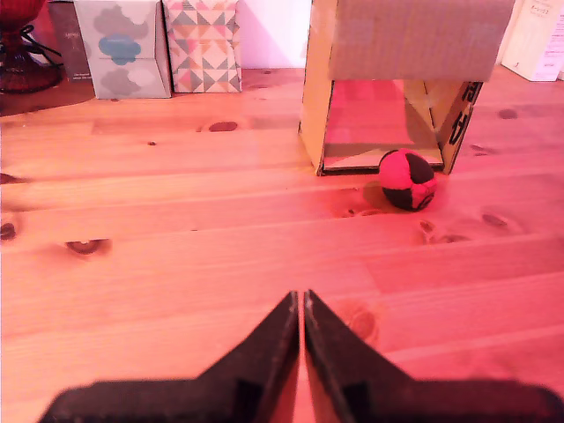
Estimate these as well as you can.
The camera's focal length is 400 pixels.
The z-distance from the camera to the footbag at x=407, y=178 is 0.374 metres.
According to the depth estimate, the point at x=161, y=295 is 0.294 metres from the camera.
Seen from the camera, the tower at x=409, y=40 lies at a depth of 0.352 metres.
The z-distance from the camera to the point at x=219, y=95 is 0.595 metres.
